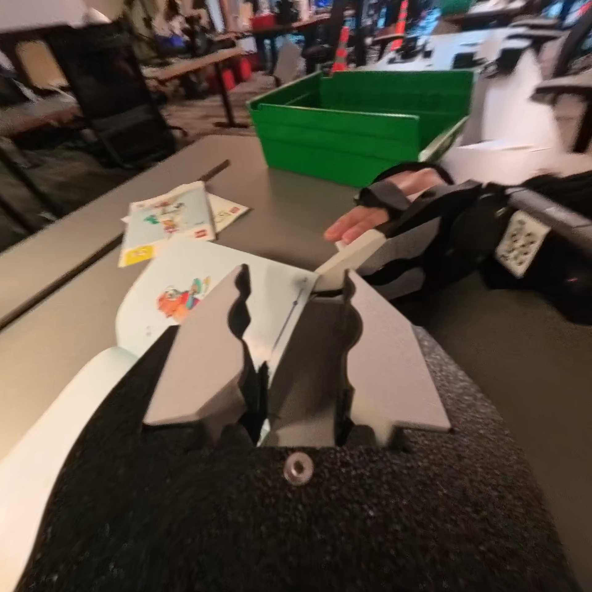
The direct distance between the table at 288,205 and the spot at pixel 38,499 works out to 15.1 inches.
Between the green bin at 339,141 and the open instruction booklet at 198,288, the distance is 11.5 inches.
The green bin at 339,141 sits 13.7 inches from the camera.
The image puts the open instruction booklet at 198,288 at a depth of 7.9 inches.
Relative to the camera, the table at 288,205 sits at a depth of 14.9 inches.
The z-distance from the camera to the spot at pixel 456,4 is 99.0 inches.
